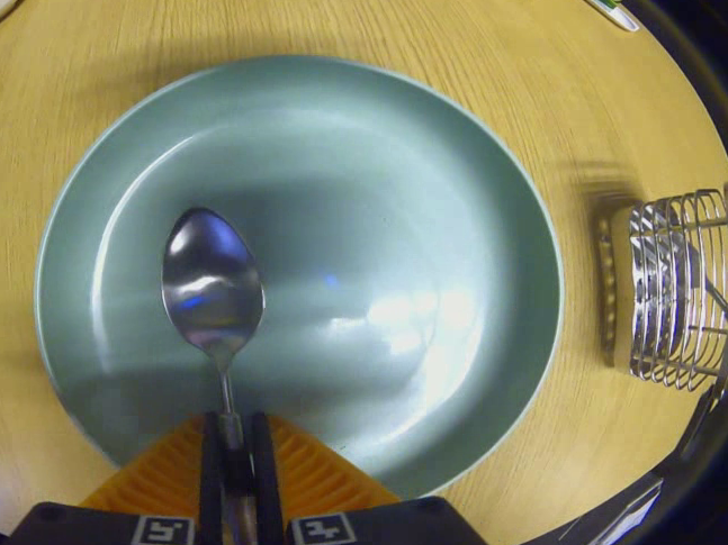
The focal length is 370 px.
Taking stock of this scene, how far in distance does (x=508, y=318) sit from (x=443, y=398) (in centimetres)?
4.8

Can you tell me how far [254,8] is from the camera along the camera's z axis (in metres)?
0.150

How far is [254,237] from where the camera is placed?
0.459 ft

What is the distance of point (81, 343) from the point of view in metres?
0.112

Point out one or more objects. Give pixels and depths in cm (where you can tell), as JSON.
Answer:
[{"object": "silver wire cutlery holder", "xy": [684, 285]}, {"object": "shiny metal spoon", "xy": [214, 292], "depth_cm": 12.9}, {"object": "round pale green plate", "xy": [465, 196], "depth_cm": 15.3}]

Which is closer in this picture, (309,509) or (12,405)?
(309,509)

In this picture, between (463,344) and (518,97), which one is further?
(518,97)

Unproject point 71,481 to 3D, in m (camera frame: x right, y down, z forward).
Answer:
(-0.147, 0.138, 0.123)

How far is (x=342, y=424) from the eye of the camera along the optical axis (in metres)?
0.146

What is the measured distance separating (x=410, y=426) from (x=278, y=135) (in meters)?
0.152

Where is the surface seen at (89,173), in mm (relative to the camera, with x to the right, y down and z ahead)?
(-98, -44, 104)

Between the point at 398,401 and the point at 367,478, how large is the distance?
60 millimetres

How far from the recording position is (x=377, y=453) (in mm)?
147

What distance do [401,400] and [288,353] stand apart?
2.16 inches

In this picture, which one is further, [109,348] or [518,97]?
[518,97]

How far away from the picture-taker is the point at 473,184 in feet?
0.495

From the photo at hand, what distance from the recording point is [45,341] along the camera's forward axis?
0.322 feet

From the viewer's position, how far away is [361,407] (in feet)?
0.486
